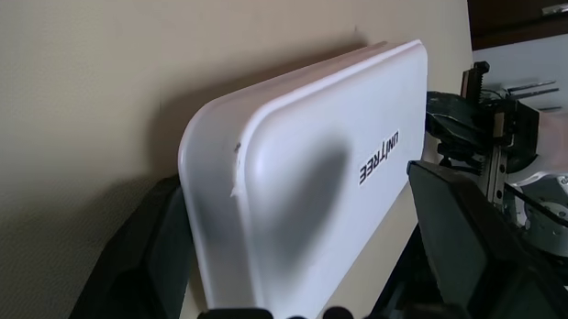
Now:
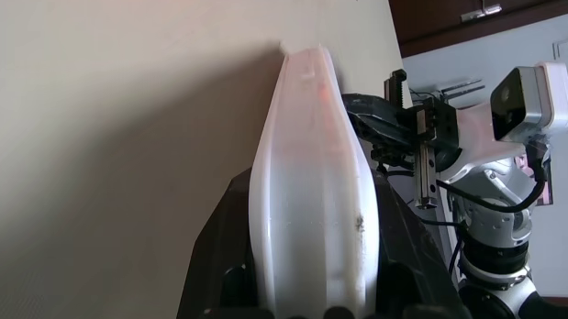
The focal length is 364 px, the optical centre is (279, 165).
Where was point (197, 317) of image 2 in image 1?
on the gripper
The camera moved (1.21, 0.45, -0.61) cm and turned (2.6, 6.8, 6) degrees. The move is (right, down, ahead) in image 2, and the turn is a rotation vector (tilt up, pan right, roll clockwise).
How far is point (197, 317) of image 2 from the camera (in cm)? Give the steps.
Match in image 1: it moves with the camera, so can't triangulate
Depth by eye ≈ 6.6 cm
